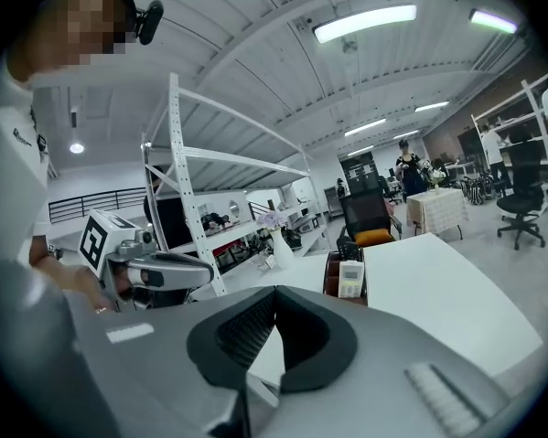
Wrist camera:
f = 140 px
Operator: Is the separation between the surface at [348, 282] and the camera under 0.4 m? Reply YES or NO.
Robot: YES
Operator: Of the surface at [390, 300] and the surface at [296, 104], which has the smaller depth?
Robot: The surface at [390, 300], I think.
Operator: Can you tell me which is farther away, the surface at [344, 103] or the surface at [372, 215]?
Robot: The surface at [344, 103] sits farther back.
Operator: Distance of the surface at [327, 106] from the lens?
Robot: I'd say 2.13 m.
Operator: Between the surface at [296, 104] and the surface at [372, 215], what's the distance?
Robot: roughly 2.44 m
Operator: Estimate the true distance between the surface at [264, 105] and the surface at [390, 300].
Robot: Around 2.90 m.
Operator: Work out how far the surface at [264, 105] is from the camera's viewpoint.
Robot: About 2.06 m.
